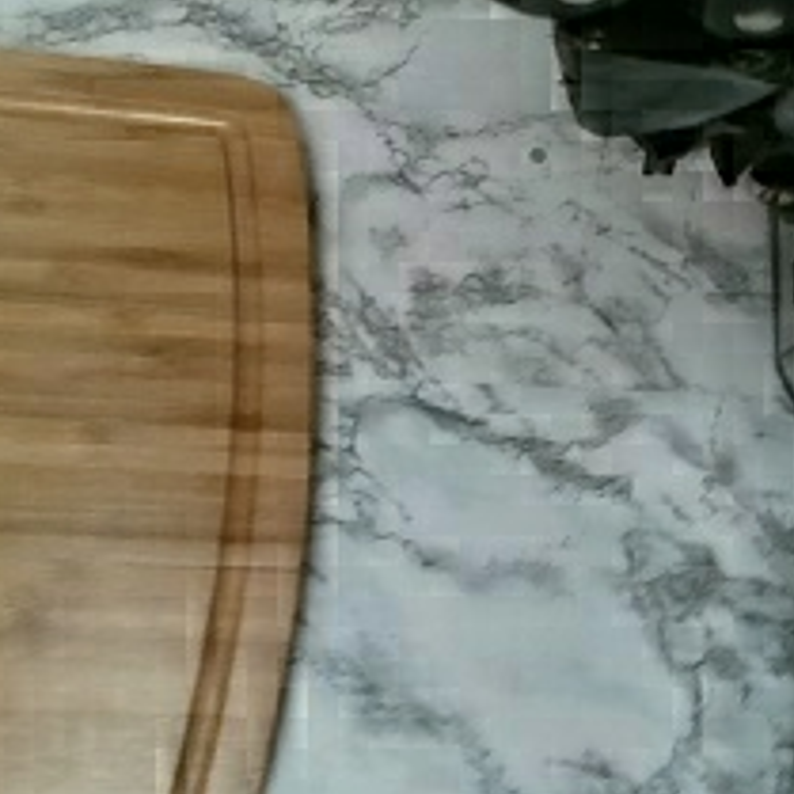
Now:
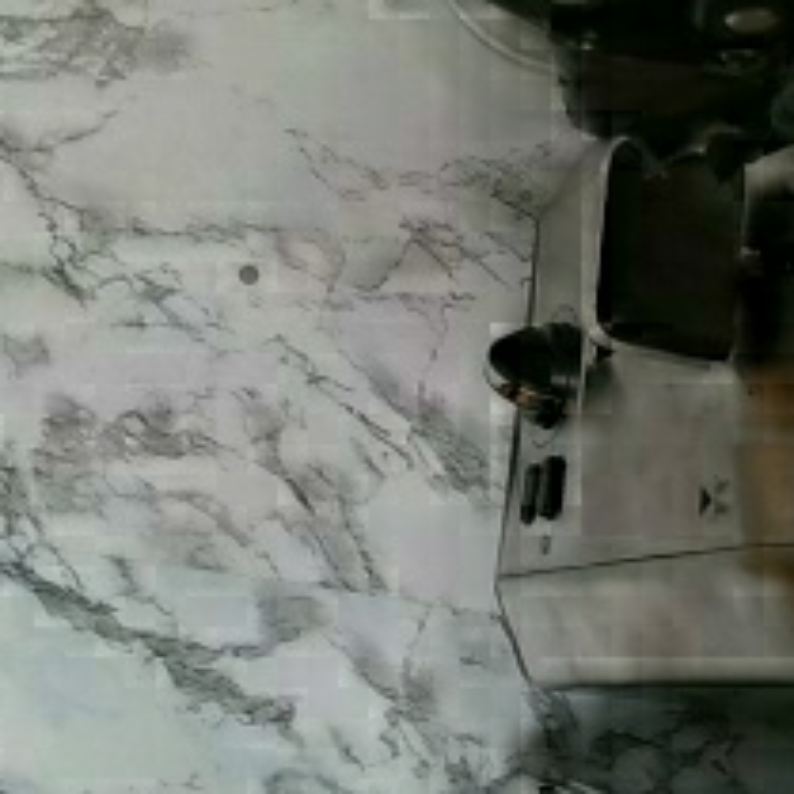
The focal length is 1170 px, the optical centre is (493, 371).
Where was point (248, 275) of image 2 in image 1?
[538, 155]
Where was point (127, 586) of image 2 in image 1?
[492, 404]
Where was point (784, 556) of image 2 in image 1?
out of view
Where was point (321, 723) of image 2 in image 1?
[654, 492]
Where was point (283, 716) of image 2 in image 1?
[624, 489]
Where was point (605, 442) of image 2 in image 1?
out of view
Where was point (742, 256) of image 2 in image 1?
out of view
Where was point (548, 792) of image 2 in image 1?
out of view
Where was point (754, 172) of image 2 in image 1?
out of view
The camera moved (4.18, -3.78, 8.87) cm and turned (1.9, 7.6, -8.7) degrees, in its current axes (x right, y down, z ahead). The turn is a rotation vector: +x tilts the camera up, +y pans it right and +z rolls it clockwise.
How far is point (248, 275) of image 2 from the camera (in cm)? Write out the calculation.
Match in image 1: (538, 155)
Lens distortion: small
With the camera's turn undone = (538, 155) rotated by (-1.9, -7.6, 8.7) degrees = (412, 192)
Disparity in x = 412 − 248 = 164 px
Pixels from centre = 412 − 493 = -81 px
Depth = (focal length × move right − pixels from centre × move ahead) ÷ disparity = (1170 × 4.18 − (-81) × 8.87) ÷ 164 = (4890.6 − (-718.47)) ÷ 164 = 5609.07 ÷ 164 = 34.2 cm
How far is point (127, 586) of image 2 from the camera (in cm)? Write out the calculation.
Match in image 1: (492, 404)
Lens distortion: small
With the camera's turn undone = (492, 404) rotated by (-1.9, -7.6, 8.7) degrees = (328, 431)
Disparity in x = 328 − 127 = 201 px
Pixels from centre = 328 − 493 = -165 px
Depth = (focal length × move right − pixels from centre × move ahead) ÷ disparity = (1170 × 4.18 − (-165) × 8.87) ÷ 201 = (4890.6 − (-1463.55)) ÷ 201 = 6354.15 ÷ 201 = 31.6 cm
